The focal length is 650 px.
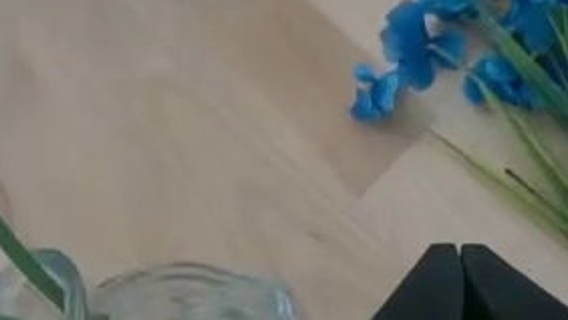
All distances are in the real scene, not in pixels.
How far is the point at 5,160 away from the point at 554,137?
30.4 cm

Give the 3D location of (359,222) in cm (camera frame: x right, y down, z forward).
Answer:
(3.2, 2.6, 26.8)

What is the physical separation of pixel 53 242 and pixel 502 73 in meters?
0.240

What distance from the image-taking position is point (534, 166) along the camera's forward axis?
9.36 inches

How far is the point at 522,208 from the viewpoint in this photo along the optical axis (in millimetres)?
235

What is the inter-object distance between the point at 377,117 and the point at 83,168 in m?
0.167

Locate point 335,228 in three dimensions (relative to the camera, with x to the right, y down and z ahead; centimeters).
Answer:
(2.3, 2.9, 27.3)

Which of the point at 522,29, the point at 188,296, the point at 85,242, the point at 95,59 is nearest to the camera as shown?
the point at 522,29

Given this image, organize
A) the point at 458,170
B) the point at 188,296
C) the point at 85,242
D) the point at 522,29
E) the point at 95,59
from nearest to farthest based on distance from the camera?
the point at 522,29 → the point at 458,170 → the point at 188,296 → the point at 85,242 → the point at 95,59

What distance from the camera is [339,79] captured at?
303 mm

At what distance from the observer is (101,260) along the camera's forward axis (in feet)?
1.084

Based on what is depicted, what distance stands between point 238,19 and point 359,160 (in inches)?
4.59

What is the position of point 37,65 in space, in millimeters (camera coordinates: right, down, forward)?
(-144, -57, 420)

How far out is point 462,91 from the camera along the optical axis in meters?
0.261

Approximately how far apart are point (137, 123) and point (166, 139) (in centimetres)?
2.4

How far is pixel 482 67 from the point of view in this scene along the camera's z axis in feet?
0.807

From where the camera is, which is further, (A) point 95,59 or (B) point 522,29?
(A) point 95,59

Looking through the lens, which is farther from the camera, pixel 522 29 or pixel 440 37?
pixel 440 37

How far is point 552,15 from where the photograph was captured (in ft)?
0.706

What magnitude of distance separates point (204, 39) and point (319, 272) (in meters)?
0.153

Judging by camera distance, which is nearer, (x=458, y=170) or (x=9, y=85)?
(x=458, y=170)

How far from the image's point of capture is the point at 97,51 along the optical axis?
0.397 meters

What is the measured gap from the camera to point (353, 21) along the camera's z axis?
0.311 metres
